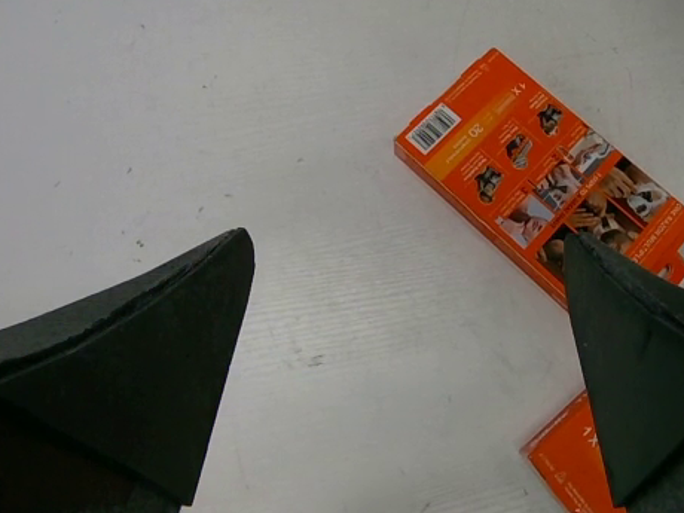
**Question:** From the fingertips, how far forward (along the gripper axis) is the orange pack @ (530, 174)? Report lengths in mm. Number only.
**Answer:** 156

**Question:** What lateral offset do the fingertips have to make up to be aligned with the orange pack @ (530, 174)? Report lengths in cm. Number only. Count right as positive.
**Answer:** 6.7

